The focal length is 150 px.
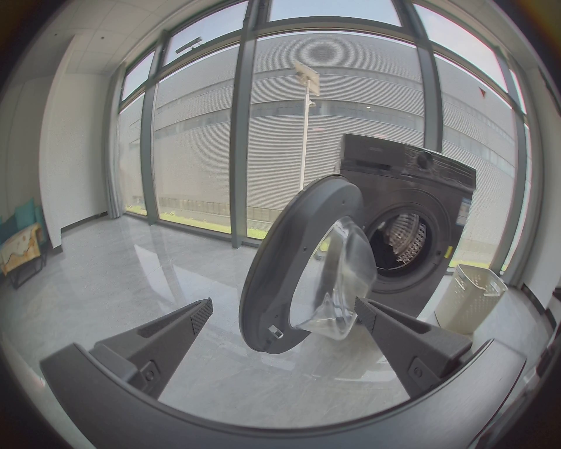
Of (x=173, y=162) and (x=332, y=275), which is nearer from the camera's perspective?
(x=332, y=275)

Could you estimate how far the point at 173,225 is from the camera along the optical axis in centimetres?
167.2

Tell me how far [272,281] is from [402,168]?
0.511m

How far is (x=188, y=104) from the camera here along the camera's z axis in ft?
3.810

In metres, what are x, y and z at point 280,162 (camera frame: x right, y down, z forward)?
(0.005, -0.487, 1.140)

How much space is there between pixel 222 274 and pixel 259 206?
641mm

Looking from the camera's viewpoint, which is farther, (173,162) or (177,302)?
(173,162)

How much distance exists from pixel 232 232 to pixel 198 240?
1.527ft

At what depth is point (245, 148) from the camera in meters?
1.151

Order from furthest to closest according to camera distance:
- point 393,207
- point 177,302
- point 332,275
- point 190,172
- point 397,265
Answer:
point 190,172 > point 177,302 > point 397,265 > point 393,207 > point 332,275

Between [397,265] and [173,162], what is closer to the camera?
[397,265]

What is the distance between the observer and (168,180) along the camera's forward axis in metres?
1.542

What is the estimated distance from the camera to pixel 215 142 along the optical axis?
47.93 inches

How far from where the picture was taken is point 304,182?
1136mm

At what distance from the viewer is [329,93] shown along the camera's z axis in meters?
0.858

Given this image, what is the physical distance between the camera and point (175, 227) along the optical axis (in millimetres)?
1656

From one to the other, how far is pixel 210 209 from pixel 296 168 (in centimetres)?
95.9

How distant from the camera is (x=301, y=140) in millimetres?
1039

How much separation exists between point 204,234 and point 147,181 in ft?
3.678

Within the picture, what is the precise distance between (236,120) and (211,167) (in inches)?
20.84

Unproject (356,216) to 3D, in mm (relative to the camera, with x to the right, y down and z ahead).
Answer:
(192, -19, 356)

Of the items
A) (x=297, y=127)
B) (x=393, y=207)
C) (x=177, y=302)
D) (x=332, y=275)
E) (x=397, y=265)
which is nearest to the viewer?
(x=332, y=275)

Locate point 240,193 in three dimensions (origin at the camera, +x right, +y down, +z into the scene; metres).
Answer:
(-0.327, -0.260, 1.235)
